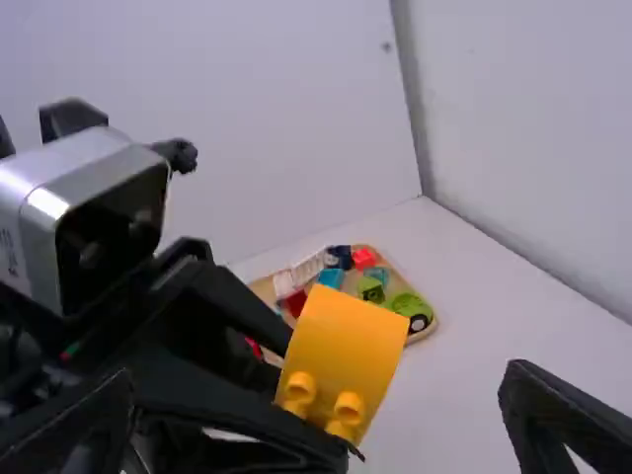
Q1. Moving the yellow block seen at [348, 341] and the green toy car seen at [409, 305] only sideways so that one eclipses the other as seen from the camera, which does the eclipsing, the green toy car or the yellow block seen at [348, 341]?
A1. the yellow block

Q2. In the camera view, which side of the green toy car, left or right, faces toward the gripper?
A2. left

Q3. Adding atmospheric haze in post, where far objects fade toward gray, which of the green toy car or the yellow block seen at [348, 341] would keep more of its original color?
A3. the yellow block

